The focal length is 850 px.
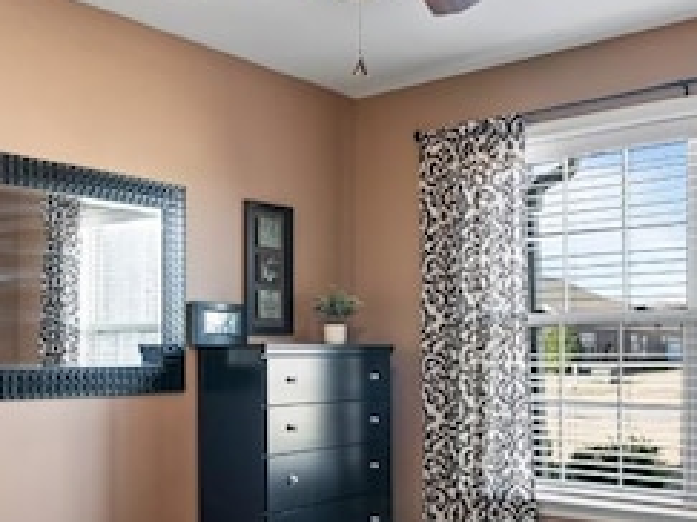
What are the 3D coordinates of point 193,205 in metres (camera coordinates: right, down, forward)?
(-0.62, -0.22, 3.66)

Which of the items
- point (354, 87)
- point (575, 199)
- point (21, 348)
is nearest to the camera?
point (21, 348)

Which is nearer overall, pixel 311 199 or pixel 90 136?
pixel 90 136

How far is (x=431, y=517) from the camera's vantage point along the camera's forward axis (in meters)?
3.69

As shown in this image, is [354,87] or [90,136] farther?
[354,87]

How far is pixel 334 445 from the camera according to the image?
357cm

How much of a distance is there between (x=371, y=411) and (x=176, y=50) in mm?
1722

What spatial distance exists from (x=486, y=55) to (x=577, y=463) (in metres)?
1.80

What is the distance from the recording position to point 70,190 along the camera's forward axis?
10.6 feet

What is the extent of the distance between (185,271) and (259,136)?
30.1 inches

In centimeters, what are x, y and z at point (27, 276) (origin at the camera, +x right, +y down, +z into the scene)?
(-110, 7, 311)

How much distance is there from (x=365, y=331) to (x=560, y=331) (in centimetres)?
102

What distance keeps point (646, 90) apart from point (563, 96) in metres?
0.37

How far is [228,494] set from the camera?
3.33m

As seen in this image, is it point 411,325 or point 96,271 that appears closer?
point 96,271

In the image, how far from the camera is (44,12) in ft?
10.7

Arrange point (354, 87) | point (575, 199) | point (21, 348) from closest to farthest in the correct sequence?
point (21, 348) < point (575, 199) < point (354, 87)

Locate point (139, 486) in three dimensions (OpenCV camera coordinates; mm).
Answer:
(-801, 884, 3347)

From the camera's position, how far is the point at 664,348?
10.8ft

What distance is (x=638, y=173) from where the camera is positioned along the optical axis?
343cm

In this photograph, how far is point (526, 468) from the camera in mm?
3498

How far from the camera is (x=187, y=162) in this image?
3.66 metres

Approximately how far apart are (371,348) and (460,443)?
1.89ft
